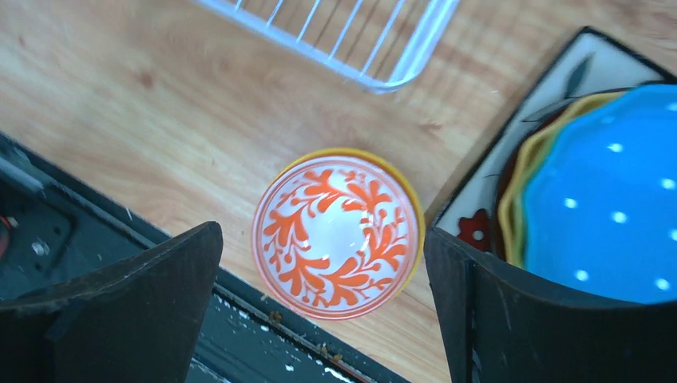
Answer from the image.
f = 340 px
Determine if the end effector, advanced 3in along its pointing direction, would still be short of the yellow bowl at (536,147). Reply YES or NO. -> YES.
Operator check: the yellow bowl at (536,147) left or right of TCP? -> Right.
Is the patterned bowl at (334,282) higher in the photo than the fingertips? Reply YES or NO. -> NO.
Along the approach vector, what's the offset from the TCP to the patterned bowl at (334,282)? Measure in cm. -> 2.4cm.
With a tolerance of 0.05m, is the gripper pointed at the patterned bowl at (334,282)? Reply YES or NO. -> NO.
